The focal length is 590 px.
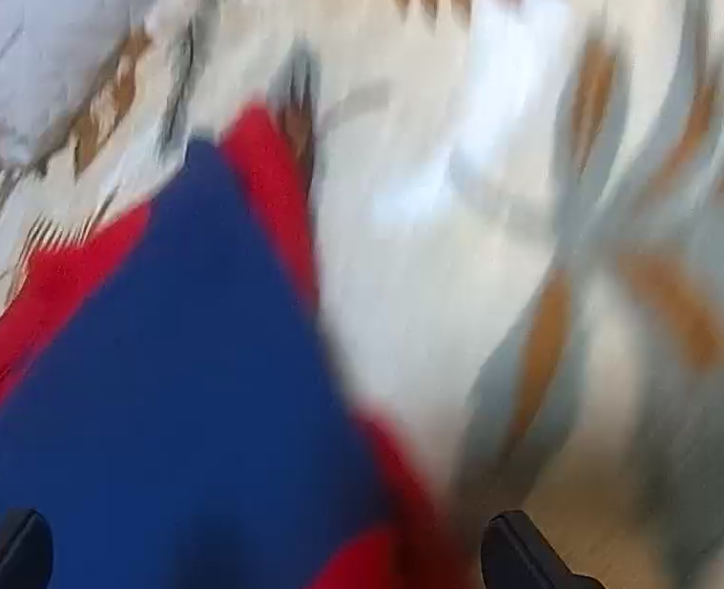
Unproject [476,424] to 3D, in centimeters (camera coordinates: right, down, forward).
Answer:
(3.1, 3.3, 14.9)

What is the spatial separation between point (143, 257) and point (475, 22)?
18.2 centimetres

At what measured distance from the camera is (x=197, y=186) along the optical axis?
246mm

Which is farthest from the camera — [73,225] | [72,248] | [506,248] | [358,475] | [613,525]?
[73,225]

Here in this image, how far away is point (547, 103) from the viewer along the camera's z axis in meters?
0.175

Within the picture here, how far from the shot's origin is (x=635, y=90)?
0.509 feet

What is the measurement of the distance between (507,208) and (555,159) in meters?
0.021

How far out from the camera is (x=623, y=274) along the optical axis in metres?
0.138

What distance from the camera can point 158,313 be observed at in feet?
0.760

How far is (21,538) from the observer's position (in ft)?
0.278

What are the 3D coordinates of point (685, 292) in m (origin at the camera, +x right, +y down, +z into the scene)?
(0.078, -0.002, 0.125)

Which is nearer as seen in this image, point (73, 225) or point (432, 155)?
point (432, 155)

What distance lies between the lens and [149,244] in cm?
26.5

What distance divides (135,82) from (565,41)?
343mm

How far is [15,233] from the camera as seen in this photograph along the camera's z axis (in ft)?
1.582

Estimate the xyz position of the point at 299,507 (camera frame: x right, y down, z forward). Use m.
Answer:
(-0.016, 0.057, 0.150)

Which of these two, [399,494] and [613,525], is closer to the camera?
[613,525]

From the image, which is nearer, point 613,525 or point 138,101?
point 613,525

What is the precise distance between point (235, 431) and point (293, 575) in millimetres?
53

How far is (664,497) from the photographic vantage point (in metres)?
0.111

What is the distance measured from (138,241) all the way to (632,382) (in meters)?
0.239

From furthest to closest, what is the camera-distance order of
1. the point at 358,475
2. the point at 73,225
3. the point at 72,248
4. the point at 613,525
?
the point at 73,225
the point at 72,248
the point at 358,475
the point at 613,525

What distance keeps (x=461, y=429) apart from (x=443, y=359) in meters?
0.022
